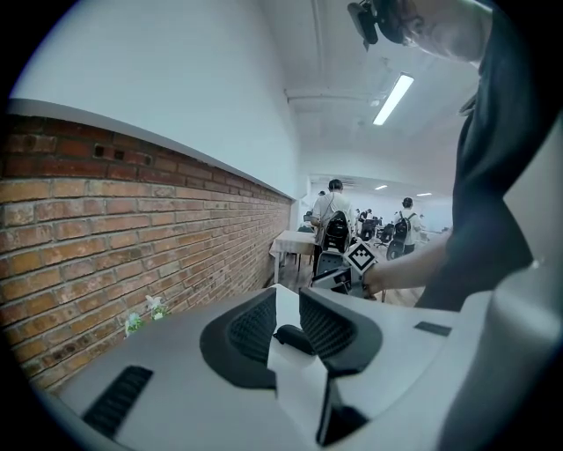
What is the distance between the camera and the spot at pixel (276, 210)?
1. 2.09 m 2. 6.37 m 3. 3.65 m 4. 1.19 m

1.

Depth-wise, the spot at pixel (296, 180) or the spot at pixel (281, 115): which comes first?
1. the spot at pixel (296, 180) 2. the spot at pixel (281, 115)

2.

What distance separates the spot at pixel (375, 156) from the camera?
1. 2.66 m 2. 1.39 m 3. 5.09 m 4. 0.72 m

1.

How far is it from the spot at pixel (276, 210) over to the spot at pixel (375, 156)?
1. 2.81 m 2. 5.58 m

1.

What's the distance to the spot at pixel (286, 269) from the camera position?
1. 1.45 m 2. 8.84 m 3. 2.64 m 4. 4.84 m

3.

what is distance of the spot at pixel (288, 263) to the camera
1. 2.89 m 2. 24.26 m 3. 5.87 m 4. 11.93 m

1.

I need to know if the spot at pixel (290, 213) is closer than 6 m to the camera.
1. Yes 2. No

1.

